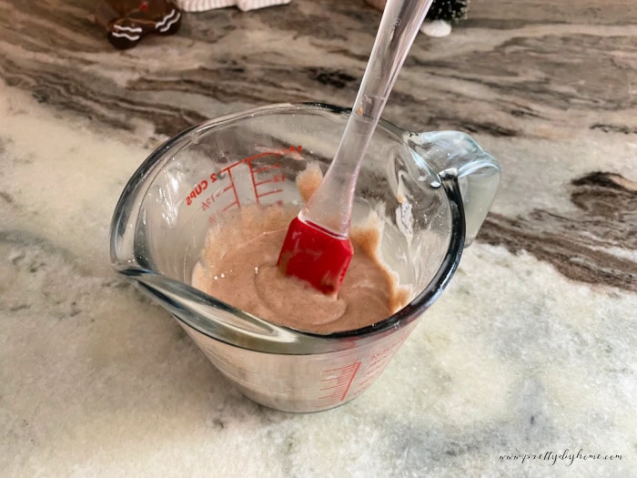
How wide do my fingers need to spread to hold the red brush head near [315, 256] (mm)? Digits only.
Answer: 31
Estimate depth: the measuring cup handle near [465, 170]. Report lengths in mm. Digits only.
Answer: 369
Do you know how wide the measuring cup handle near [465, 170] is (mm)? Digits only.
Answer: 22
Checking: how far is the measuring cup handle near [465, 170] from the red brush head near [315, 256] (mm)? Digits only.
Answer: 77
